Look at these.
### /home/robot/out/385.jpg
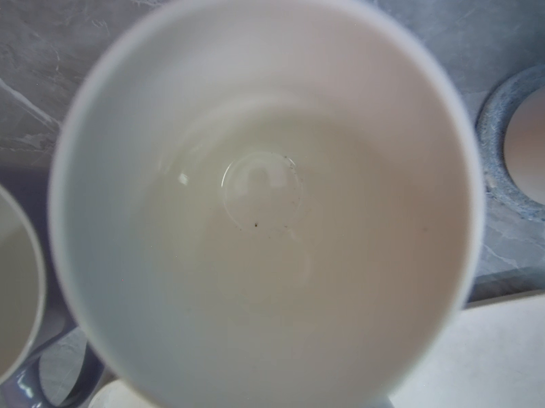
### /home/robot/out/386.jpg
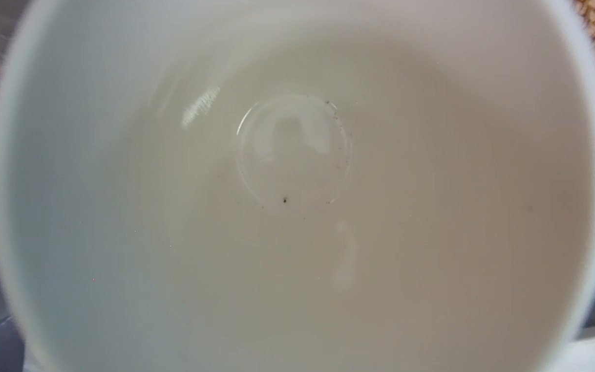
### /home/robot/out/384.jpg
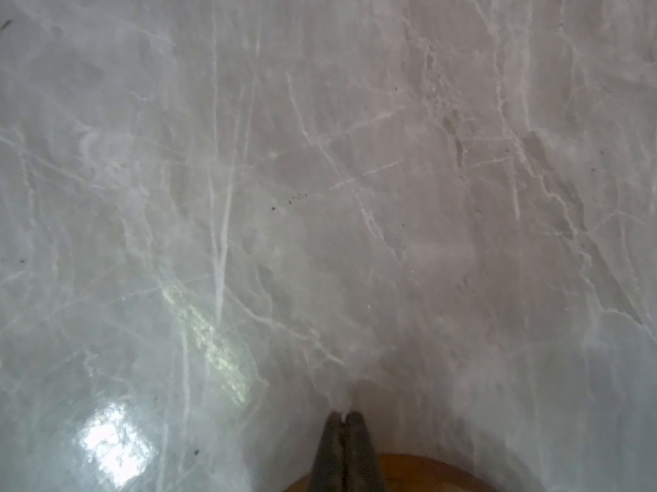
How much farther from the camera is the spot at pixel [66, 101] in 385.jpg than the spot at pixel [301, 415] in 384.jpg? 58 millimeters
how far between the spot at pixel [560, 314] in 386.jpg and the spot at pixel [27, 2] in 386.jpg 202 millimeters
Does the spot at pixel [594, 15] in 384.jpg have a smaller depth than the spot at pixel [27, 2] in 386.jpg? Yes
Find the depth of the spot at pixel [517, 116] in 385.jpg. 166 millimeters
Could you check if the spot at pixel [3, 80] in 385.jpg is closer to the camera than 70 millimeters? No
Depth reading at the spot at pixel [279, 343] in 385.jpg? 69 millimeters
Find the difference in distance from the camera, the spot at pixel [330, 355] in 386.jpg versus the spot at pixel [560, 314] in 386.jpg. 23 millimeters
